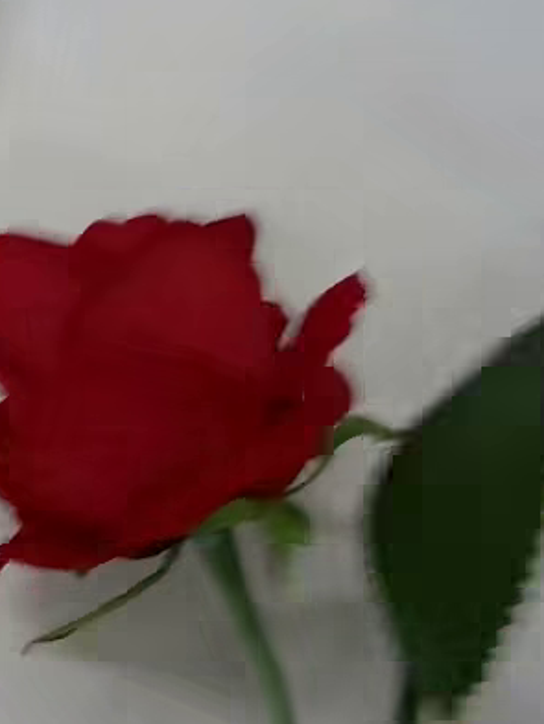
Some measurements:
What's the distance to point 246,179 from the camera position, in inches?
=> 8.6
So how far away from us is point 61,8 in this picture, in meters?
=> 0.227
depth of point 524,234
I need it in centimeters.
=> 22.6
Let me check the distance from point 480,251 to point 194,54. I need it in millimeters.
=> 105
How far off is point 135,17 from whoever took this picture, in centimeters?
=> 23.0
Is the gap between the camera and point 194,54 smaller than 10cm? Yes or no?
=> No
